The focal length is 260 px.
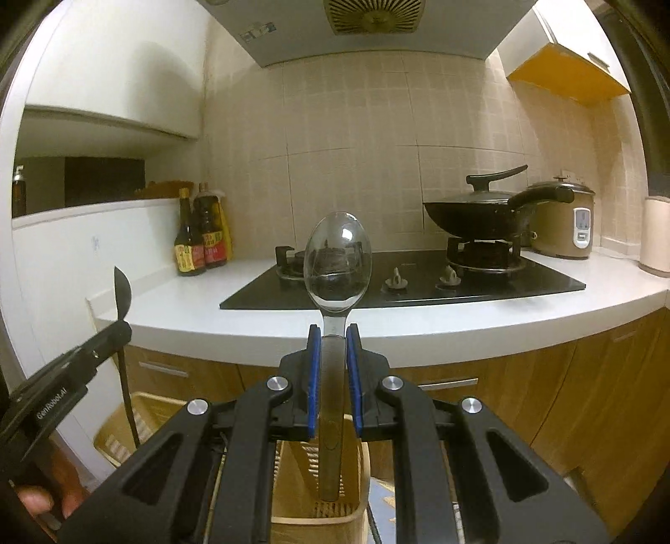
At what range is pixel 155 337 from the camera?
362mm

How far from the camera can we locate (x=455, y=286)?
0.427 m

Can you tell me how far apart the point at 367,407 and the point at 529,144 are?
1.107 m

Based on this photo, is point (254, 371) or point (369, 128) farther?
point (369, 128)

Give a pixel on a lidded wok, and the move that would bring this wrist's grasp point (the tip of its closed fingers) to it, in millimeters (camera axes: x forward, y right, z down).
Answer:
(473, 214), offset (348, 294, -160)

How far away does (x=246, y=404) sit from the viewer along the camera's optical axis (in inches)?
2.67

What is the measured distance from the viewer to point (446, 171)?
0.777 meters

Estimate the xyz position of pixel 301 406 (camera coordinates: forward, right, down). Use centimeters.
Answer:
(7.3, -1.0, 4.2)

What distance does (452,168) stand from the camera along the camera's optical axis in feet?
2.527

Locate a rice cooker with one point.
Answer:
(565, 222)

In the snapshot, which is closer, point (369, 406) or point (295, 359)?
point (369, 406)

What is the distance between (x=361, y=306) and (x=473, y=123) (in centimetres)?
81.1

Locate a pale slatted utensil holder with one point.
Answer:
(318, 519)

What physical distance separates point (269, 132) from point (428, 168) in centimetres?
57.3

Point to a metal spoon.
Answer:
(337, 264)

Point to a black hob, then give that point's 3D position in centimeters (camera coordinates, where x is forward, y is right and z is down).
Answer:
(419, 285), at (45.7, 15.7, 2.3)

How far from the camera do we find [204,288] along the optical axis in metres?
0.563

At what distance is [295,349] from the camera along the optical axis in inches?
12.82

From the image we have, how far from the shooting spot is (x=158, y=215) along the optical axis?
2.120 feet

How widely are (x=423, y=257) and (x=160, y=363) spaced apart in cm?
67.9

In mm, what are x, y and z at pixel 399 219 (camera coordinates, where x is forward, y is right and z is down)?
(840, 222, -180)

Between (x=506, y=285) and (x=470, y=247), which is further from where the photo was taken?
(x=470, y=247)
